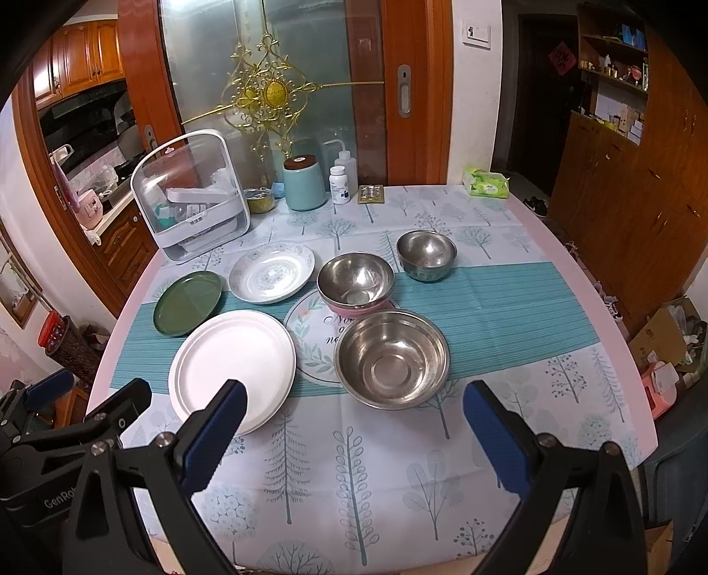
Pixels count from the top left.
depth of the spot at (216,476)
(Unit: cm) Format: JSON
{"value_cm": 27.7}
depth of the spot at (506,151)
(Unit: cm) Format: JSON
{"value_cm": 245.7}
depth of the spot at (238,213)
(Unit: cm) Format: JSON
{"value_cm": 59.0}
